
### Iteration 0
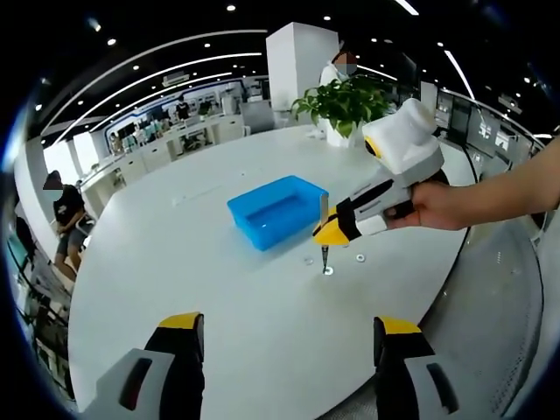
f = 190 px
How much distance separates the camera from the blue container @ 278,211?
40.4 cm.

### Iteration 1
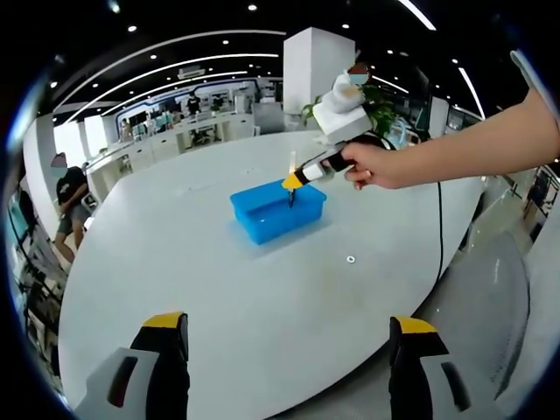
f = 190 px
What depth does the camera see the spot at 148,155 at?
181.5 cm.
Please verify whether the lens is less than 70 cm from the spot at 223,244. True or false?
True.
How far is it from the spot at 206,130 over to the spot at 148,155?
267.3 cm.
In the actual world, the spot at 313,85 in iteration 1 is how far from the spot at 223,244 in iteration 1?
293.9 cm.
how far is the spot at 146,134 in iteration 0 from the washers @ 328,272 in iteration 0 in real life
562.5 cm.
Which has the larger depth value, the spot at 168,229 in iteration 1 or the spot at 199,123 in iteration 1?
The spot at 199,123 in iteration 1.
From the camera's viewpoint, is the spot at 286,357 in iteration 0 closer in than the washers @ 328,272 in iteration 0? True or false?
True.
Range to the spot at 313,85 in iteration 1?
223.5 cm.
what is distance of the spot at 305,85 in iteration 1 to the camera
228.3 cm.
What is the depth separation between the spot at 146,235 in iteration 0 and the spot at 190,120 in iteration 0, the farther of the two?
284.5 cm.
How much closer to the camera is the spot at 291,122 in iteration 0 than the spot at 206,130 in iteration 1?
170.7 cm.
